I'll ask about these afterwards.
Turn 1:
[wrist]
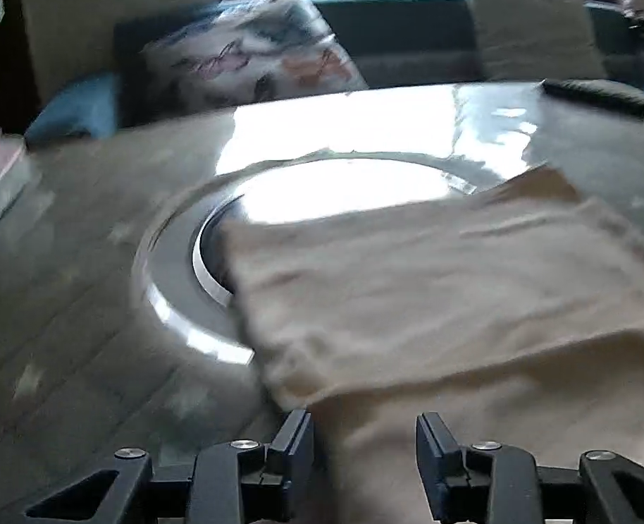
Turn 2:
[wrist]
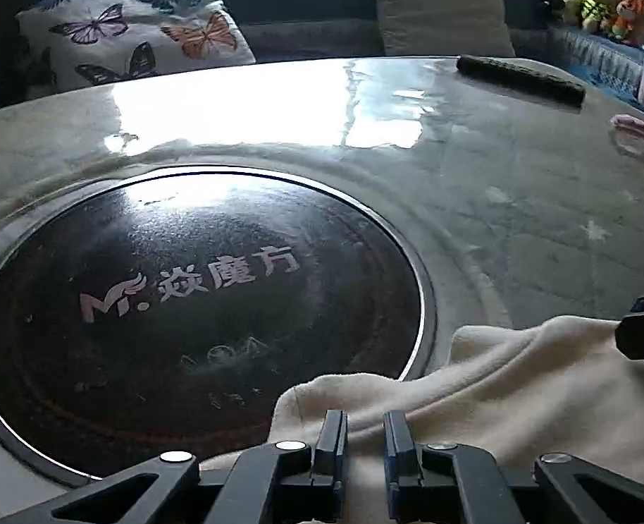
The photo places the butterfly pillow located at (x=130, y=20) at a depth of 1.3 m.
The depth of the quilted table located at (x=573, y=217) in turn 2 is 0.3 m.
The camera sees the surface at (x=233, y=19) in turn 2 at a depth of 1.5 m.
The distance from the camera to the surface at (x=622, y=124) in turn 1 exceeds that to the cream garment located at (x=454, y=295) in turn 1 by 0.3 m.
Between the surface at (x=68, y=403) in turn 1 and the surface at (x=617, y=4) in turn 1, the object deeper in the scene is the surface at (x=617, y=4) in turn 1.
